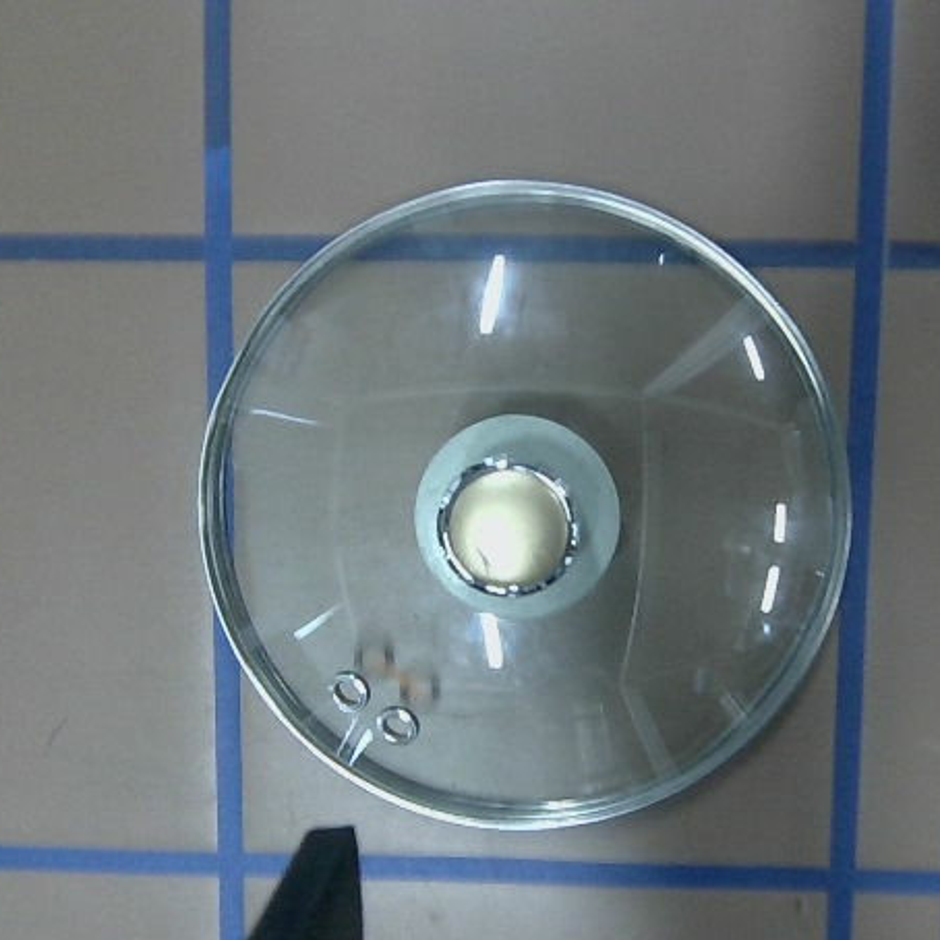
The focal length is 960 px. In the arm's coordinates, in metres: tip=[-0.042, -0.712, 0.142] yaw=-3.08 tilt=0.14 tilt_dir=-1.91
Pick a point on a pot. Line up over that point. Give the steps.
Pot: pixel (317, 371)
Where the gripper would land: (580, 668)
Offset right in the picture ≈ -0.091 m
Offset up in the picture ≈ 0.109 m
Picture right, in the arm's axes = (cos(yaw), sin(yaw)) = (cos(-3.08), sin(-3.08)) = (-0.998, -0.062)
Picture up, in the arm's axes = (-sin(yaw), cos(yaw)) = (0.062, -0.998)
Move = offset right * picture right + offset up * picture up = -0.091 * (-0.998, -0.062) + 0.109 * (0.062, -0.998) = (0.098, -0.103) m
Target = tip + move = (-0.042, -0.712) + (0.098, -0.103) = (0.056, -0.815) m
Length of the move = sqrt(0.098^2 + (-0.103)^2) = 0.142 m
Lined up already (within 0.02 m)? 0.142 >= 0.02, so no
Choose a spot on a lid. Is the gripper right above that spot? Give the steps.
Lid: pixel (586, 705)
Where the gripper would land: (580, 668)
Offset right in the picture ≈ 0.002 m
Offset up in the picture ≈ -0.014 m
Picture right, in the arm's axes = (cos(yaw), sin(yaw)) = (cos(-3.08), sin(-3.08)) = (-0.998, -0.062)
Picture up, in the arm's axes = (-sin(yaw), cos(yaw)) = (0.062, -0.998)
Move = offset right * picture right + offset up * picture up = 0.002 * (-0.998, -0.062) + (-0.014) * (0.062, -0.998) = (-0.003, 0.014) m
Target = tip + move = (-0.042, -0.712) + (-0.003, 0.014) = (-0.045, -0.698) m
Length of the move = sqrt((-0.003)^2 + 0.014^2) = 0.014 m
Lined up (within 0.02 m)? 0.014 < 0.02, so yes
